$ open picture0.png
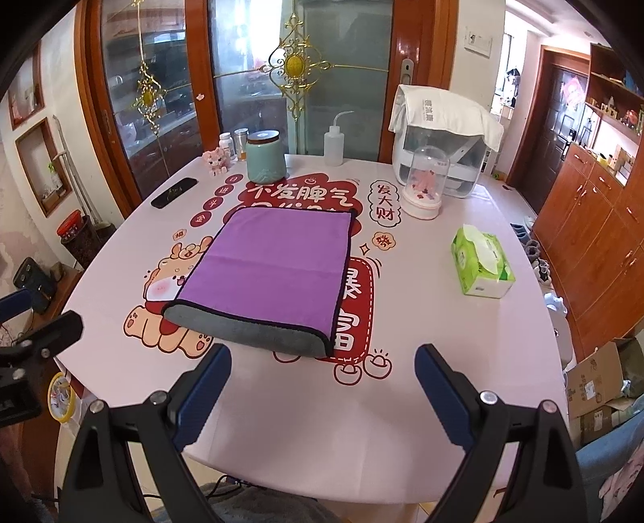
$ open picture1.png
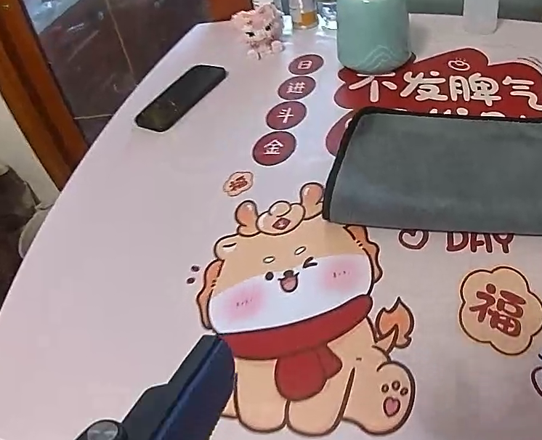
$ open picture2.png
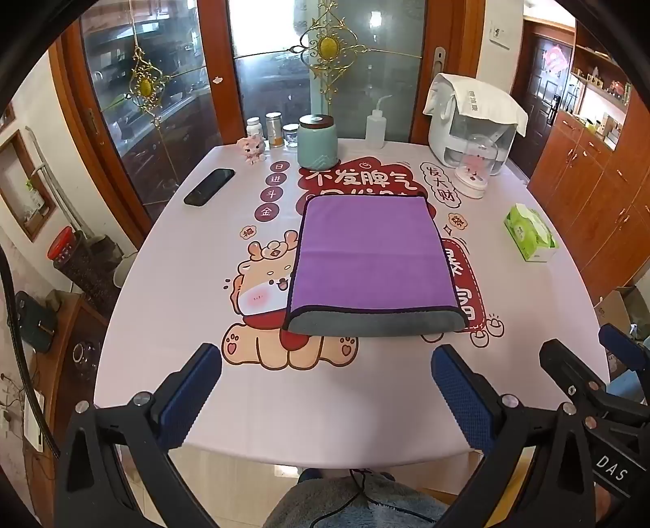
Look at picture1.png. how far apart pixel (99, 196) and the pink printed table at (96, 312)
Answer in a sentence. They're about 18.4 cm apart.
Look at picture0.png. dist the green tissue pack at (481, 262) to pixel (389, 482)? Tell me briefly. Around 38.0 cm, point to point.
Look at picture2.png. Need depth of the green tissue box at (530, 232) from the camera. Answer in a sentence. I'd say 42.1 cm.
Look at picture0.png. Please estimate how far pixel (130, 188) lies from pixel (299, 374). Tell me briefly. Estimated: 147.3 cm.
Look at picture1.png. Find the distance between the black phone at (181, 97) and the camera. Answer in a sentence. It's about 68.3 cm away.
